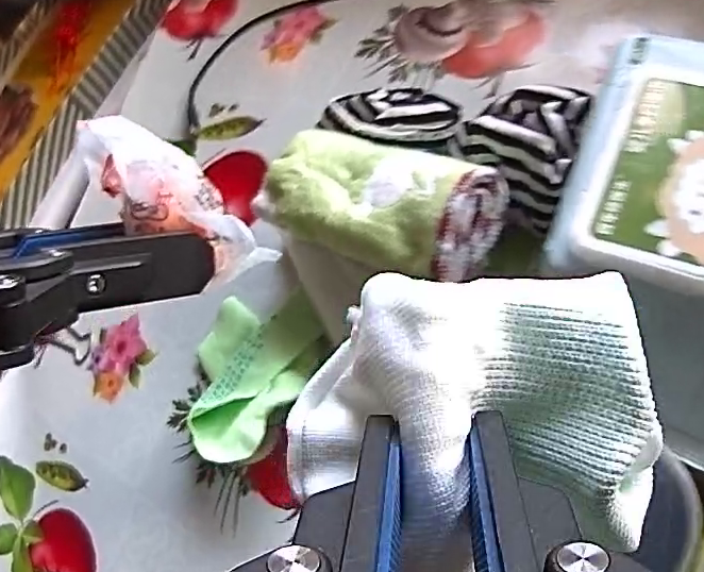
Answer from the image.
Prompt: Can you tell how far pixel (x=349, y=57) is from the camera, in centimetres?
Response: Estimated at 41.3 cm.

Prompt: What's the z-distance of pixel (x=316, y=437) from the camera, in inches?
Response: Depth: 5.1 in.

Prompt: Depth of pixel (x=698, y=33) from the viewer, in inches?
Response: 12.2 in, roughly.

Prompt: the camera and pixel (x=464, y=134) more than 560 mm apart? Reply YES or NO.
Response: NO.

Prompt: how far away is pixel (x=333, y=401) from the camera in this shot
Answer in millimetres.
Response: I'd say 132 mm.

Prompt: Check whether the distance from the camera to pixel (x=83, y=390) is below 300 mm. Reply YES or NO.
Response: NO.

